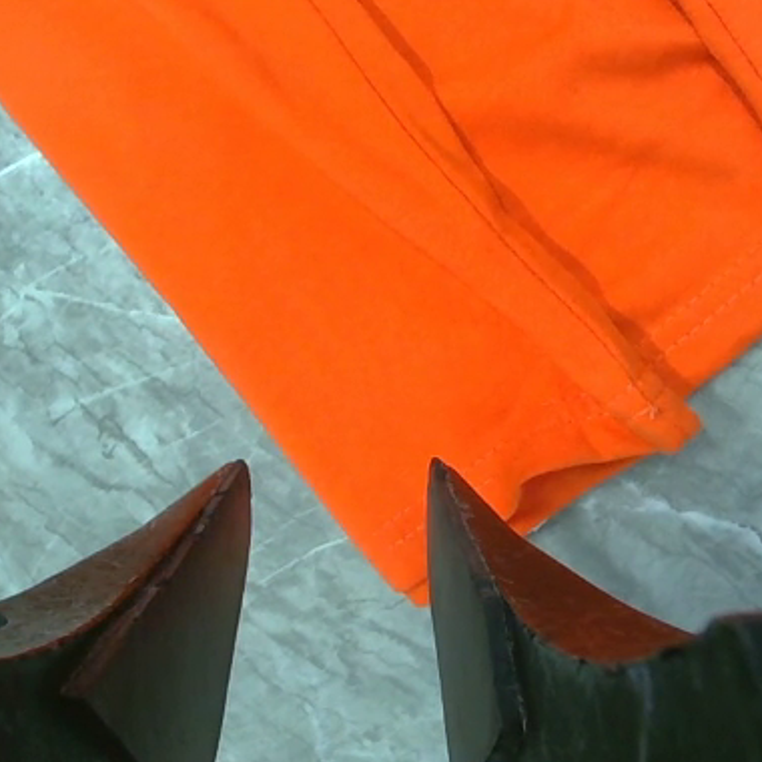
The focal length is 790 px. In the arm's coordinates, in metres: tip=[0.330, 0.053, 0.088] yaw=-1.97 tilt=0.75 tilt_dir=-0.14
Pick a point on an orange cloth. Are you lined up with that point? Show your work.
Orange cloth: at (474, 179)
Spot straight below the gripper: (404, 418)
Gap right in the picture ~ 0.017 m
Gap up in the picture ~ 0.062 m
Picture right, in the arm's axes = (cos(yaw), sin(yaw)) = (cos(-1.97), sin(-1.97)) = (-0.389, -0.921)
Picture up, in the arm's axes = (-sin(yaw), cos(yaw)) = (0.921, -0.389)
Move = gap right * picture right + gap up * picture up = 0.017 * (-0.389, -0.921) + 0.062 * (0.921, -0.389) = (0.050, -0.040) m
New position = tip + move = (0.330, 0.053) + (0.050, -0.040) = (0.380, 0.013) m
Length of the move = sqrt(0.050**2 + (-0.040)**2) = 0.064 m
Lined up (within 0.02 m)? 0.064 >= 0.02, so no
